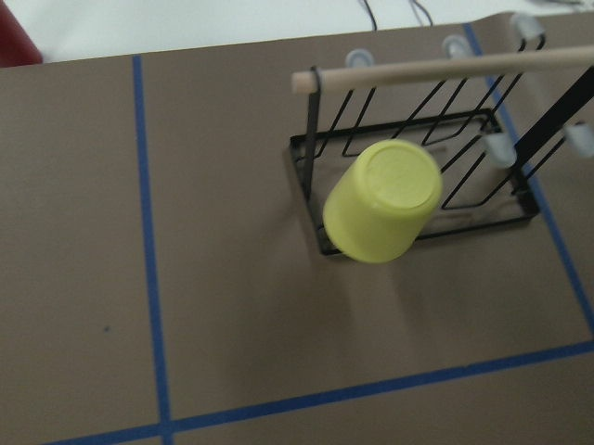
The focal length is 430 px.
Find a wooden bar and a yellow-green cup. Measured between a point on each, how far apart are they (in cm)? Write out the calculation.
Wooden bar: pixel (436, 71), depth ≈ 28.1 cm
Yellow-green cup: pixel (382, 200), depth ≈ 26.8 cm
Difference across the image ≈ 9.3 cm
Depth difference = 28.1 - 26.8 = 1.3 cm
Straight-line distance = sqrt(difference across the image^2 + depth difference^2) = sqrt(9.3^2 + 1.3^2) = 9.4 cm
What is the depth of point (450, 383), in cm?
38.5
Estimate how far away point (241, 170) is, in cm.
45.0
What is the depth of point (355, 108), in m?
0.483
